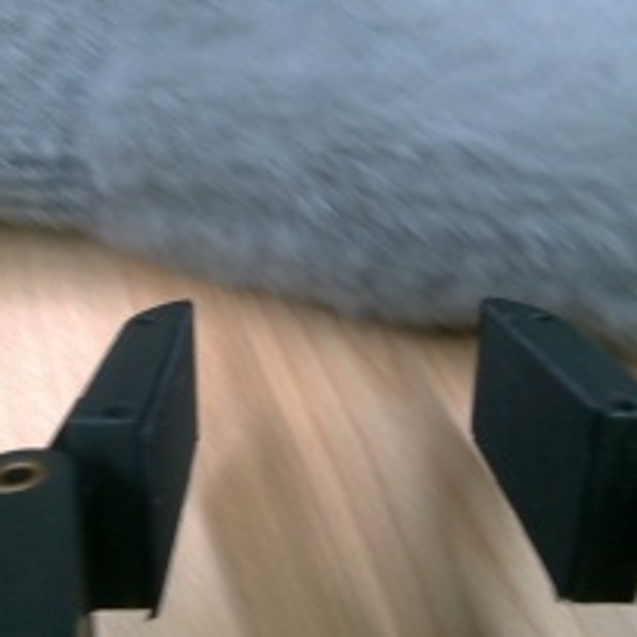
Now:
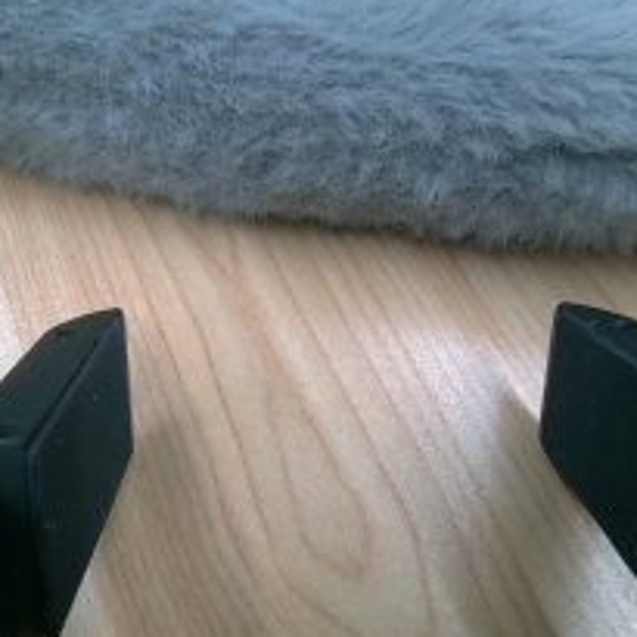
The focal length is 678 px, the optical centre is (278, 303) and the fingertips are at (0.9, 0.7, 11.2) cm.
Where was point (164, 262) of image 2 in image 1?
[319, 360]
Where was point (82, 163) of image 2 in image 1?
[243, 271]
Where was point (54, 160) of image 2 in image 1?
[214, 267]
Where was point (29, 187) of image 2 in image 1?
[179, 285]
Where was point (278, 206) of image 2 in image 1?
[447, 320]
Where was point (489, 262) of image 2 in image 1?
out of view
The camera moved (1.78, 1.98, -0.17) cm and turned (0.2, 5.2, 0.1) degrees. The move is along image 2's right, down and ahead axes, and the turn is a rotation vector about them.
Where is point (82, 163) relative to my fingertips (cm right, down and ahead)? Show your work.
Same point in image 1: (243, 271)
Lens distortion: small
Corrected for the turn = (243, 271) rotated by (-0.2, -5.2, -0.1) degrees = (181, 273)
Disparity in y = 273 - 163 = 110 px
Pixels from centre = 273 - 303 = -30 px
Depth = (focal length · move down - pixels from centre · move ahead) / disparity = (678 · 1.98 - (-30) · (-0.17)) / 110 = (1342.44 - 5.1) / 110 = 1337.34 / 110 = 12.2 cm
Right of the camera = (x - centre x) · depth / focal length = (82 - 278) · 12.2 / 678 = -3.5 cm
Down from the camera = (y - centre y) · depth / focal length = (163 - 303) · 12.2 / 678 = -2.5 cm
Offset = (right, down, depth) - fingertips = (-3.5, -2.5, 12.2) - (0.9, 0.7, 11.2) = (-4.4, -3.2, 1.0) cm
Between the fingers? no
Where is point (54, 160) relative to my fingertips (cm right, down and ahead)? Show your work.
Same point in image 1: (214, 267)
Lens distortion: small
Corrected for the turn = (214, 267) rotated by (-0.2, -5.2, -0.1) degrees = (151, 269)
Disparity in y = 269 - 160 = 109 px
Pixels from centre = 269 - 303 = -34 px
Depth = (focal length · move down - pixels from centre · move ahead) / disparity = (678 · 1.98 - (-34) · (-0.17)) / 109 = (1342.44 - 5.78) / 109 = 1336.66 / 109 = 12.3 cm
Right of the camera = (x - centre x) · depth / focal length = (54 - 278) · 12.3 / 678 = -4.1 cm
Down from the camera = (y - centre y) · depth / focal length = (160 - 303) · 12.3 / 678 = -2.6 cm
Offset = (right, down, depth) - fingertips = (-4.1, -2.6, 12.3) - (0.9, 0.7, 11.2) = (-5.0, -3.3, 1.1) cm
Between the fingers? no
